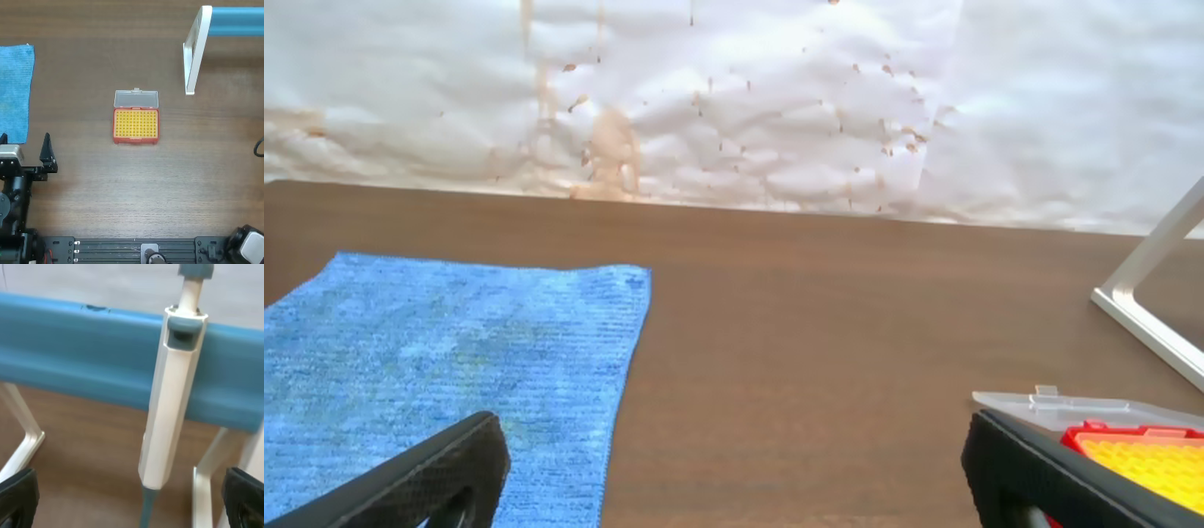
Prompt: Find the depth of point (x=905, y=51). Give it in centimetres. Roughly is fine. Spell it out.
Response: fifty-five centimetres

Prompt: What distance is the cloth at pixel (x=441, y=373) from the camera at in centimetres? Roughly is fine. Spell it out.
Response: thirty-three centimetres

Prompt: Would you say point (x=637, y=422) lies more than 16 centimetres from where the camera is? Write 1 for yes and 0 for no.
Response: 1

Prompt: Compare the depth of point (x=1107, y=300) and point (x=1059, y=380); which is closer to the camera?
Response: point (x=1059, y=380)

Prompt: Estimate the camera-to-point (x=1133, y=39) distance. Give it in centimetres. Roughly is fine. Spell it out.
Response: fifty-five centimetres

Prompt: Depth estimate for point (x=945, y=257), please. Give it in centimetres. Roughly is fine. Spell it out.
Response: fifty-six centimetres

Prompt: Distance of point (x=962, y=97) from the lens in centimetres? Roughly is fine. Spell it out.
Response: fifty-seven centimetres

